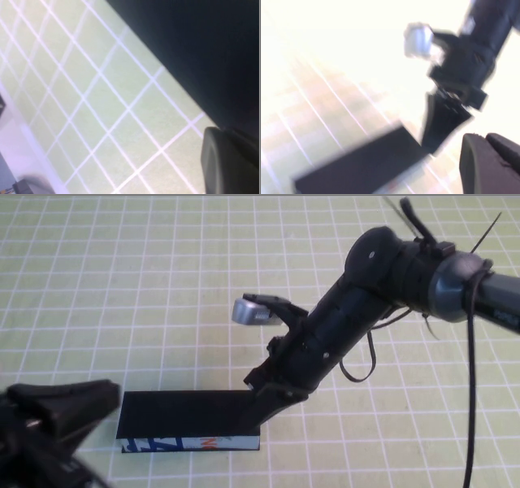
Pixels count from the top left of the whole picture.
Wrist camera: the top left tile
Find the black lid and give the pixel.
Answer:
(202, 48)

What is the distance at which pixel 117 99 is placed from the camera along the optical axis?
23.9cm

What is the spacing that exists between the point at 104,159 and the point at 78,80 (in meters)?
0.092

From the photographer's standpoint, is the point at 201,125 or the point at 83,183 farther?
the point at 83,183

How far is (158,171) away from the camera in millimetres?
228

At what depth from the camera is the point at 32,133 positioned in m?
0.357

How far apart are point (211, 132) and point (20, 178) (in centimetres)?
39.4

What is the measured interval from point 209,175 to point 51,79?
246 mm

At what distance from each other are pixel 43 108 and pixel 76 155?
82mm

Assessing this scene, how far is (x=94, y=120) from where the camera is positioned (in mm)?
270

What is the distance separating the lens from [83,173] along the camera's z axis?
0.974 ft

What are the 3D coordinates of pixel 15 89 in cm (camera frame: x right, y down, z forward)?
(-16.6, -1.9, 36.4)

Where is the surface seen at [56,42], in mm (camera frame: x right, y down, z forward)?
(-83, -69, 287)

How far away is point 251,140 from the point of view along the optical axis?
10.1 cm

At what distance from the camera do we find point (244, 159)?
87 millimetres

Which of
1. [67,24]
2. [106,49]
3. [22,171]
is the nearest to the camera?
[106,49]

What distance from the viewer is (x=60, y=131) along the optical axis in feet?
1.036

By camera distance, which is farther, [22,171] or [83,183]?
[22,171]
